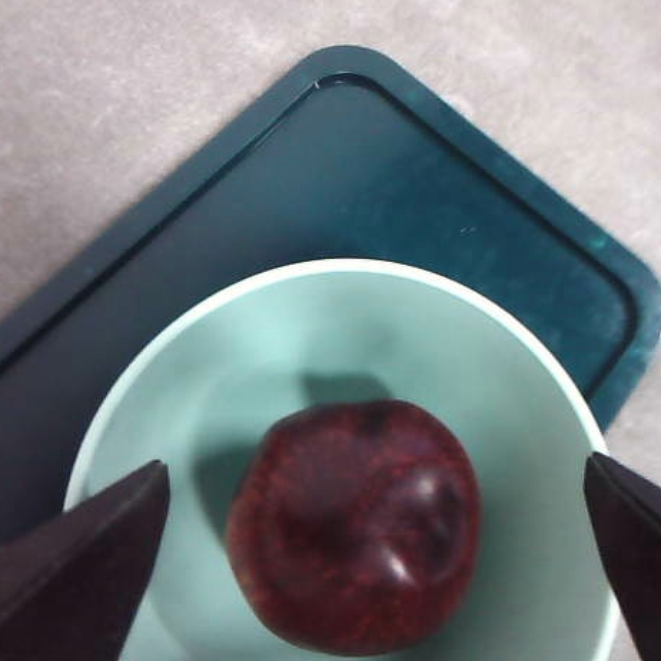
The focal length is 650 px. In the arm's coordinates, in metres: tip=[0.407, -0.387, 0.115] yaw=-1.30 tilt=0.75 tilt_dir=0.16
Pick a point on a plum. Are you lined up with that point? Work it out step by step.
Plum: at (355, 527)
Spot straight below the gripper: (376, 488)
Gap right in the image ~ -0.005 m
Gap up in the image ~ -0.008 m
Image right, in the arm's axes = (cos(yaw), sin(yaw)) = (cos(-1.30), sin(-1.30)) = (0.267, -0.964)
Image up, in the arm's axes = (-sin(yaw), cos(yaw)) = (0.964, 0.267)
Move = gap right * image right + gap up * image up = -0.005 * (0.267, -0.964) + (-0.008) * (0.964, 0.267) = (-0.009, 0.003) m
Goal = tip + move = (0.407, -0.387) + (-0.009, 0.003) = (0.398, -0.384) m
Length of the move = sqrt((-0.009)**2 + 0.003**2) = 0.009 m
Lined up (within 0.02 m)? 0.009 < 0.02, so yes
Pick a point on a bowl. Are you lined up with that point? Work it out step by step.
Bowl: at (341, 319)
Spot straight below the gripper: (376, 488)
Gap right in the image ~ -0.008 m
Gap up in the image ~ 0.049 m
Image right, in the arm's axes = (cos(yaw), sin(yaw)) = (cos(-1.30), sin(-1.30)) = (0.267, -0.964)
Image up, in the arm's axes = (-sin(yaw), cos(yaw)) = (0.964, 0.267)
Move = gap right * image right + gap up * image up = -0.008 * (0.267, -0.964) + 0.049 * (0.964, 0.267) = (0.045, 0.021) m
Goal = tip + move = (0.407, -0.387) + (0.045, 0.021) = (0.452, -0.366) m
Length of the move = sqrt(0.045**2 + 0.021**2) = 0.050 m
Lined up (within 0.02 m)? 0.050 >= 0.02, so no
